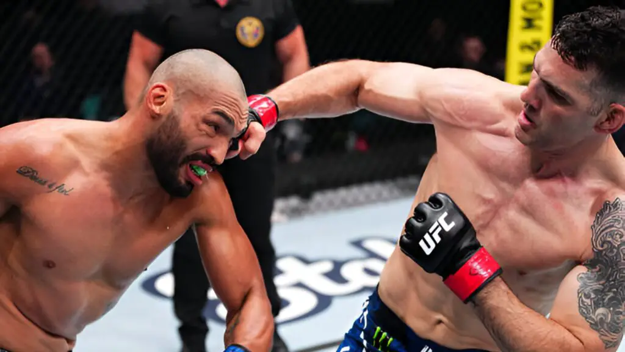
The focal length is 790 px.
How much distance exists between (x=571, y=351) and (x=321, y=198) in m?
3.08

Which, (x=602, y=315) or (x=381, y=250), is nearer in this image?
(x=602, y=315)

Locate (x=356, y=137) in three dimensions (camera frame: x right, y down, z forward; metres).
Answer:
(0.26, -0.24, 4.80)

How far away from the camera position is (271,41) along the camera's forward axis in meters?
2.65

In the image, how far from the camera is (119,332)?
2.98m

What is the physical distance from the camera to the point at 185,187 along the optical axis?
1.55 m

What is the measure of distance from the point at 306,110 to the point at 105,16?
2492 millimetres

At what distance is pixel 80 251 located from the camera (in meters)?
1.57

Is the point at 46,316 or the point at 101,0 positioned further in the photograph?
the point at 101,0

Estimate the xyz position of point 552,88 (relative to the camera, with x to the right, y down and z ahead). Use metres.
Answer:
(0.46, -0.17, 1.53)

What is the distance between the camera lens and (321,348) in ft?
9.55

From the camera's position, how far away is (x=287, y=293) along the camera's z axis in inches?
131

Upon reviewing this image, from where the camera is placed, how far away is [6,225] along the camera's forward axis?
1.55 meters

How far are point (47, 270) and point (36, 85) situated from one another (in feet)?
8.49

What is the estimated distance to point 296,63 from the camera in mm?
2684

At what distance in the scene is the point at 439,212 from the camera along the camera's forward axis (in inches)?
63.7

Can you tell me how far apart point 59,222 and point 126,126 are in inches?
9.0

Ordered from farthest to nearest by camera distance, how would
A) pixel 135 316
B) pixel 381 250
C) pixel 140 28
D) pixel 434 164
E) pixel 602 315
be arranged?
pixel 381 250, pixel 135 316, pixel 140 28, pixel 434 164, pixel 602 315

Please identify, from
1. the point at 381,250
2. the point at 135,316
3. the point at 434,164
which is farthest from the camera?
the point at 381,250

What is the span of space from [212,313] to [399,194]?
1920 millimetres

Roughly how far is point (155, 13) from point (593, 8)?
4.68 feet

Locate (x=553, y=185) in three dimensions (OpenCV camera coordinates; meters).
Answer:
(0.51, 0.02, 1.68)

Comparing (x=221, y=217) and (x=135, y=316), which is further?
(x=135, y=316)
